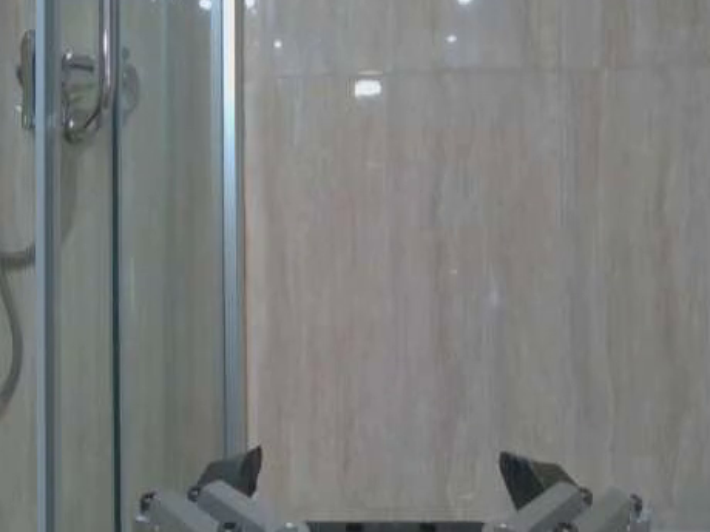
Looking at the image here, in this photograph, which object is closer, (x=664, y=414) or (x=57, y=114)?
(x=57, y=114)

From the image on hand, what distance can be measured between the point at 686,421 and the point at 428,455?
1.562ft

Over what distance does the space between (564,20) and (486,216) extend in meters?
0.304

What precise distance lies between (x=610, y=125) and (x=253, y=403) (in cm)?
76.7

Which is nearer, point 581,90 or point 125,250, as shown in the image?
point 125,250

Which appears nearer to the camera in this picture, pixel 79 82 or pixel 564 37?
pixel 79 82

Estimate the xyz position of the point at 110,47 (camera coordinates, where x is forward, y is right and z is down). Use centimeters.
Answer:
(59.3, -28.1, -18.7)

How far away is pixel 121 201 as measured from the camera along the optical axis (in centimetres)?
61.6

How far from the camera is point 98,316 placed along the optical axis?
571 mm

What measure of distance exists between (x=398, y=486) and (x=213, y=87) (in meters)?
0.633

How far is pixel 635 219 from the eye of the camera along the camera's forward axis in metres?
0.921

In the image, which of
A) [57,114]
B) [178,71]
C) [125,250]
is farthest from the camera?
[178,71]

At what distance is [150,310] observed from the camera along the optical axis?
68.1 centimetres

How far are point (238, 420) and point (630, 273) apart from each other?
75.3 centimetres

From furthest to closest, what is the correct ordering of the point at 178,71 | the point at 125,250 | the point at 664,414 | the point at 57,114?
the point at 664,414 → the point at 178,71 → the point at 125,250 → the point at 57,114

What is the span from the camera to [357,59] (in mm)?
962

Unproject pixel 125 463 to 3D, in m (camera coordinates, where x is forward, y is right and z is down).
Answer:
(0.583, -0.269, 0.174)

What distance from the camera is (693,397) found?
2.959 ft

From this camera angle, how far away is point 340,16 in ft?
3.176

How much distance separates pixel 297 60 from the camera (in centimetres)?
97.1

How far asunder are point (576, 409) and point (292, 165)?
62.7 centimetres

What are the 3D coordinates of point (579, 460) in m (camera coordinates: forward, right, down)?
(0.899, 0.410, 0.267)

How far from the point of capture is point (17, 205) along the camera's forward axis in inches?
39.58
